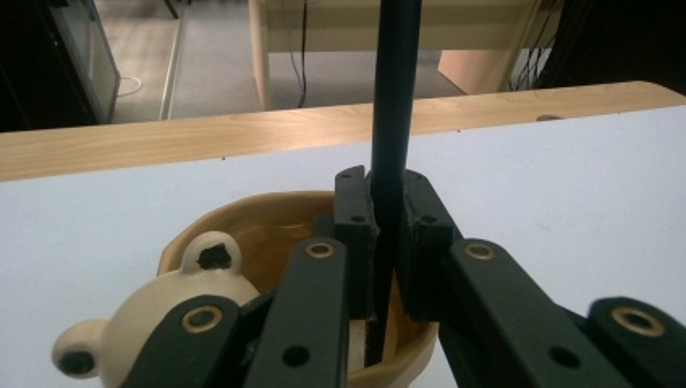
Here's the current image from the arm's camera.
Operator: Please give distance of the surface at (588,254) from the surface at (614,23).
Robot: 127.7cm
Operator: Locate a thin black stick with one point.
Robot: (393,97)
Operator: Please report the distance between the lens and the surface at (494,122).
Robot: 37.4cm
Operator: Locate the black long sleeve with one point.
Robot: No black long sleeve in view, so I can't say.
